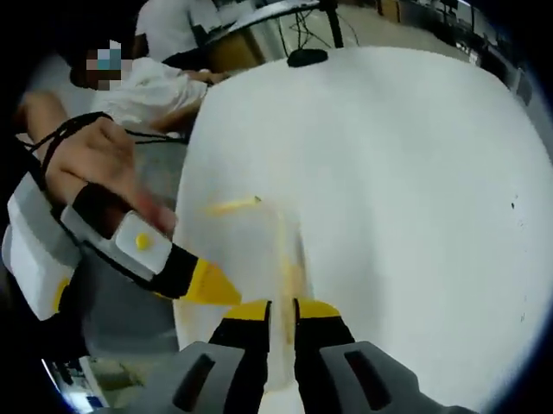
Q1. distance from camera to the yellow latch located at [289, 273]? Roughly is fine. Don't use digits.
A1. Two hundred millimetres.

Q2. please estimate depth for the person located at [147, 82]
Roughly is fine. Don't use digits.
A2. Four hundred seventy-three millimetres.

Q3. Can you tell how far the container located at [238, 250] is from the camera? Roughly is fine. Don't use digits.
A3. Two hundred thirty millimetres.

